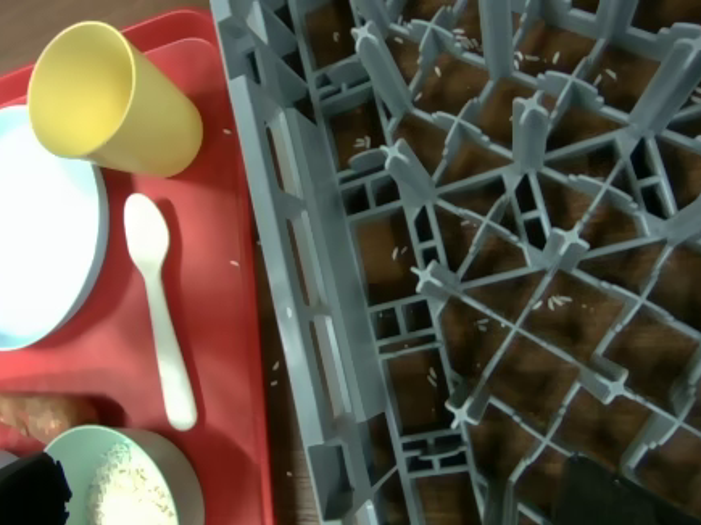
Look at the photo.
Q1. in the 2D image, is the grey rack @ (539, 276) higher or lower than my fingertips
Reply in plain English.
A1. The grey rack @ (539, 276) is higher in the 2D image.

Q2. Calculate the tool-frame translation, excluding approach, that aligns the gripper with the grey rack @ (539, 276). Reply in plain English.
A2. The alignment correction needed for the grey rack @ (539, 276) in the gripper's own frame is 11 cm right and 3 cm down.

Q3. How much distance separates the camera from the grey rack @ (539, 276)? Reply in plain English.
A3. The grey rack @ (539, 276) has a depth from the camera of 26 cm.

